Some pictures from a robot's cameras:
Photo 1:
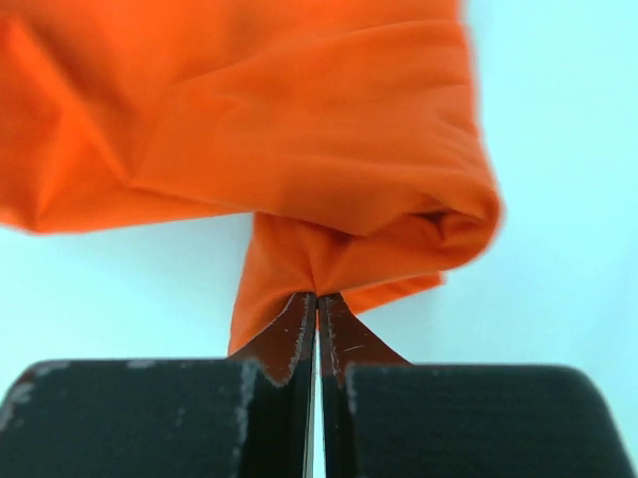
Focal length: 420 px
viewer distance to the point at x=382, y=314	22.7 centimeters
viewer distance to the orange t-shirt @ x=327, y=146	17.0 centimeters
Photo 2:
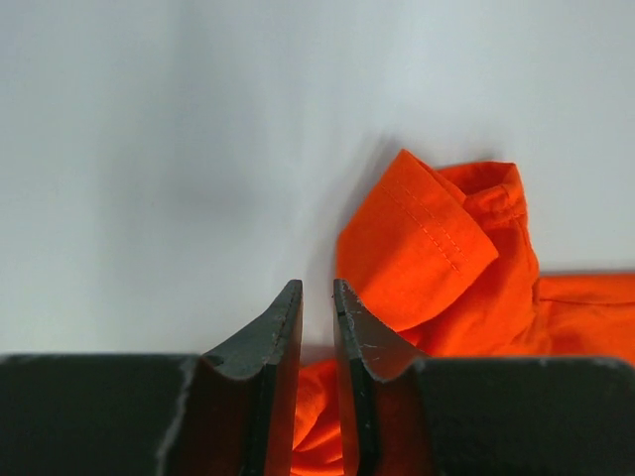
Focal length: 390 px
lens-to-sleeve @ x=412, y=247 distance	16.4 centimeters
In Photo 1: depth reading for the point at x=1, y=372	24.7 centimeters
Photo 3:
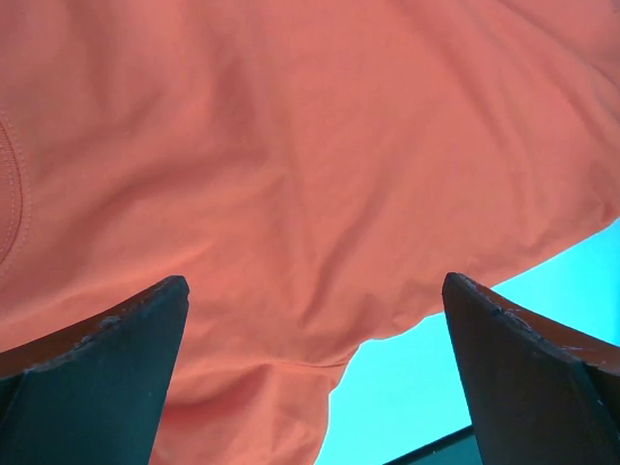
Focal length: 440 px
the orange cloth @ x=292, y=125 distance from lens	25.8 centimeters
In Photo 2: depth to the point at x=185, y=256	18.3 centimeters
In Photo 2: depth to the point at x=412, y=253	16.5 centimeters
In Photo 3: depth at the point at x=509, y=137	32.4 centimeters
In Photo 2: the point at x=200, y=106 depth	16.8 centimeters
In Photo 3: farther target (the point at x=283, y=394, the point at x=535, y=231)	the point at x=535, y=231
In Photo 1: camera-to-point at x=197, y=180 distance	18.8 centimeters
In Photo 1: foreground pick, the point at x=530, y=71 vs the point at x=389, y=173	the point at x=389, y=173
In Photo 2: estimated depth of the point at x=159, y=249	18.1 centimeters
